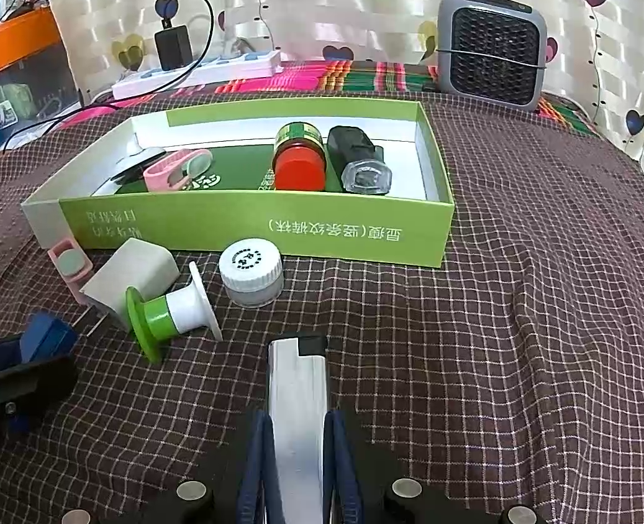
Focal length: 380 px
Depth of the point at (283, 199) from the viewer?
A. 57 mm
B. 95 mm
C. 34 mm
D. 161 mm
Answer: D
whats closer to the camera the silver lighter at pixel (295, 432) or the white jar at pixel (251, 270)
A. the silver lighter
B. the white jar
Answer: A
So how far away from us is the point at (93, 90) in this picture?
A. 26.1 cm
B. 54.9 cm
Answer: B
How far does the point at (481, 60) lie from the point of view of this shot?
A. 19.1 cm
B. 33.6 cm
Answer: B
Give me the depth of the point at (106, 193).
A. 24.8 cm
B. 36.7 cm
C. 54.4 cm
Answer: A
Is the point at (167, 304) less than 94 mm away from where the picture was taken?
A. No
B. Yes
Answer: A
